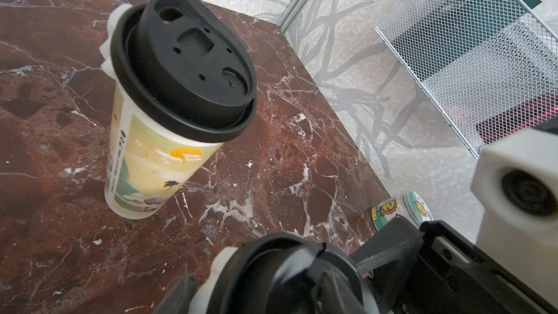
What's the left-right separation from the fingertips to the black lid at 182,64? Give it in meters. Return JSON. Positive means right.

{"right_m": -0.04}

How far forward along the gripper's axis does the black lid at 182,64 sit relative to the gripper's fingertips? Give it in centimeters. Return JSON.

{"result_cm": 6}

